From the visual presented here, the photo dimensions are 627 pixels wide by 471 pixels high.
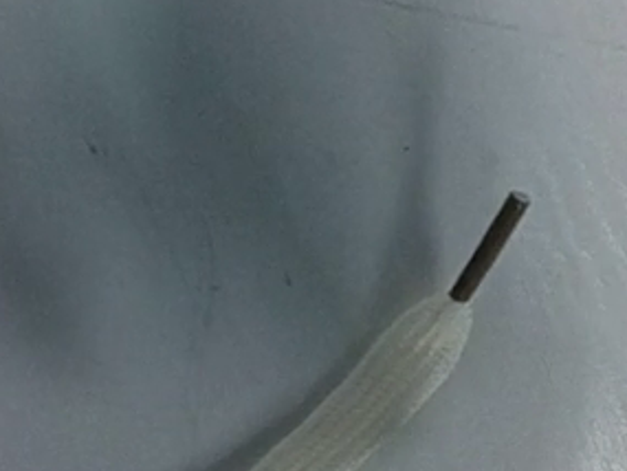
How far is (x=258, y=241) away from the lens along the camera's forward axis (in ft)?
0.36

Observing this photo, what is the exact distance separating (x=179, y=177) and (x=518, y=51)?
5.2 cm

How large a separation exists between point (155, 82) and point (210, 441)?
5.5 cm

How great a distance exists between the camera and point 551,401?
0.11m

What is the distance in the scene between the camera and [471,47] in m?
0.10

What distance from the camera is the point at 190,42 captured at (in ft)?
0.35

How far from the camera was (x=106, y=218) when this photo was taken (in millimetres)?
111

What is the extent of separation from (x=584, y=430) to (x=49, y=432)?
8.4 cm

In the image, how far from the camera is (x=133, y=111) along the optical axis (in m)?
0.11

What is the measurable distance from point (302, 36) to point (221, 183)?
2.4 centimetres

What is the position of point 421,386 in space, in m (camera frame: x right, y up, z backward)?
(0.016, -0.022, -0.109)

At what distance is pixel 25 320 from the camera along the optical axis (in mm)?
114

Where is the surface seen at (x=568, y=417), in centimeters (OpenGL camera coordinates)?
(3.8, -2.8, -10.8)

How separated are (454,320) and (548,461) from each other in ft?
0.09

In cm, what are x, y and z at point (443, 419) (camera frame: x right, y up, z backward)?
(1.9, -2.7, -11.0)

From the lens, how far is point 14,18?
0.11 metres

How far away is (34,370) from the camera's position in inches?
4.54
